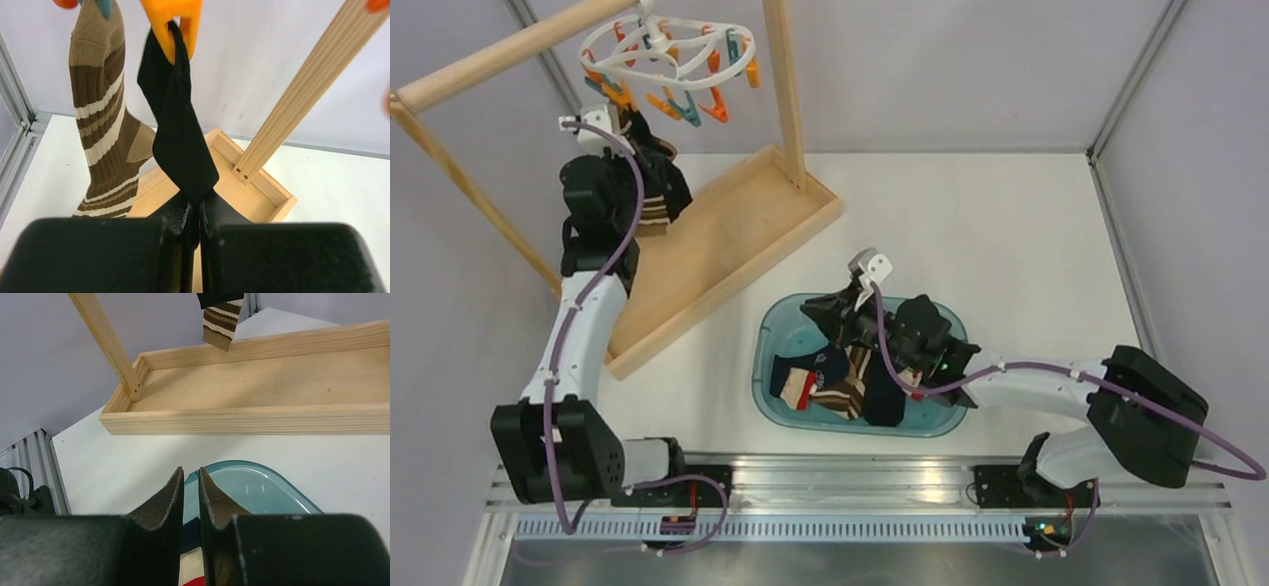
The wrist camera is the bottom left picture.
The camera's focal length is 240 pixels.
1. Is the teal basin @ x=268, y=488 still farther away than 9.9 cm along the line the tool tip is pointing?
Nope.
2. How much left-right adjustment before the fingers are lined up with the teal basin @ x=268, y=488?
Right 87 mm.
